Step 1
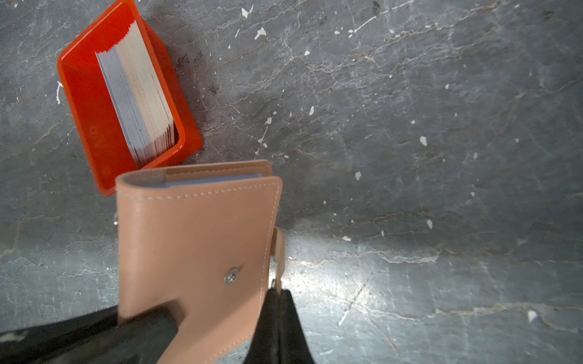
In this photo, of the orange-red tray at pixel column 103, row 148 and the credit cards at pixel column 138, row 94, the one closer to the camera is the credit cards.
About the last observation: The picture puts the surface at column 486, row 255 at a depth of 14.0 centimetres.
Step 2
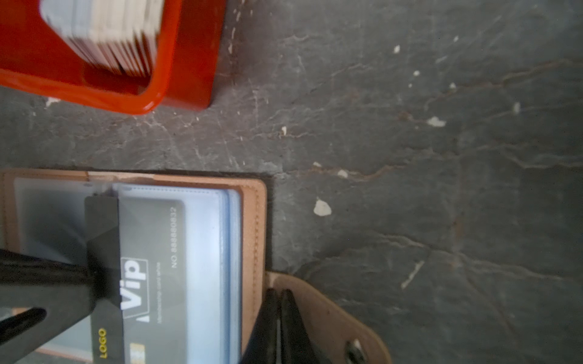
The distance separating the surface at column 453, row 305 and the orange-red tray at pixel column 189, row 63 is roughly 13.7 centimetres.
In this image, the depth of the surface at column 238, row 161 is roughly 9.8 centimetres.
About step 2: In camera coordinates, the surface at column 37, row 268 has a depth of 9.3 centimetres.
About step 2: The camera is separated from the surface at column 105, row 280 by 10.3 centimetres.
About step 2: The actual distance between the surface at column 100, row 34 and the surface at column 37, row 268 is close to 10.2 centimetres.
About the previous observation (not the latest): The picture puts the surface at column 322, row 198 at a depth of 16.7 centimetres.
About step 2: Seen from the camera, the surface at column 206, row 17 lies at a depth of 7.7 centimetres.
